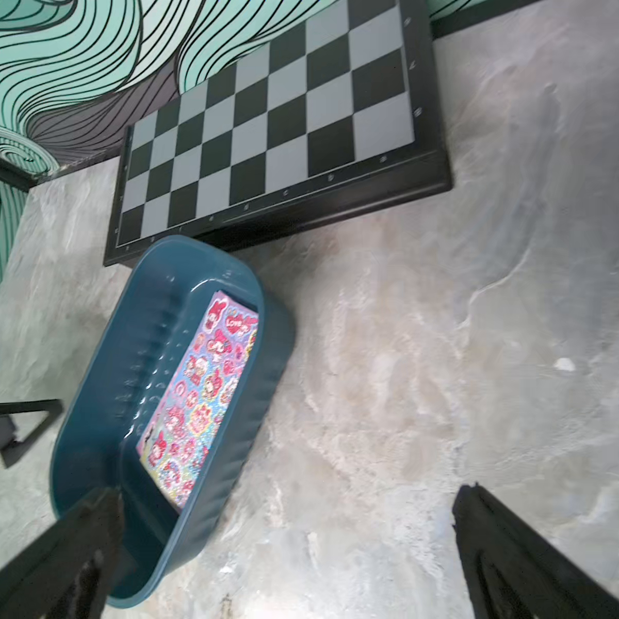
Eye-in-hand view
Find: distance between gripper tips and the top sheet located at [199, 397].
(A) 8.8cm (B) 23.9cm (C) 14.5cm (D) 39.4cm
(B) 23.9cm
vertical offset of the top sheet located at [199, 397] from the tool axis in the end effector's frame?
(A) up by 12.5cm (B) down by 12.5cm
(B) down by 12.5cm
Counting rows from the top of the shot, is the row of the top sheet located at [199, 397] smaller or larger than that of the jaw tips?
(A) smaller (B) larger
(A) smaller
